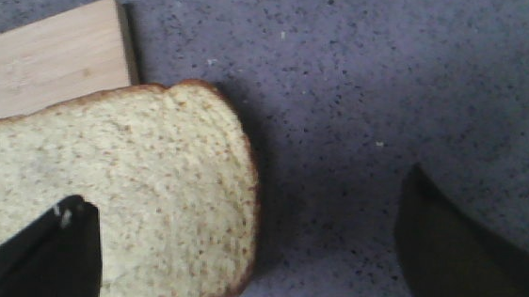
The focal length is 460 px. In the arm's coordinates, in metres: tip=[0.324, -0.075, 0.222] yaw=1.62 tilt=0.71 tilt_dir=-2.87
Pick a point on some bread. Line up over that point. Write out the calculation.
Bread: pixel (116, 183)
Spot straight below the gripper: (293, 241)
Offset right in the image ≈ -0.077 m
Offset up in the image ≈ 0.027 m
Image right, in the arm's axes = (cos(yaw), sin(yaw)) = (cos(1.62), sin(1.62)) = (-0.049, 0.999)
Image up, in the arm's axes = (-sin(yaw), cos(yaw)) = (-0.999, -0.049)
Move = offset right · image right + offset up · image up = -0.077 · (-0.049, 0.999) + 0.027 · (-0.999, -0.049) = (-0.023, -0.078) m
Goal = tip + move = (0.324, -0.075) + (-0.023, -0.078) = (0.301, -0.153) m
Length of the move = √((-0.023)² + (-0.078)²) = 0.081 m
Lined up to begin with (within 0.02 m)? 0.081 ≥ 0.02, so no
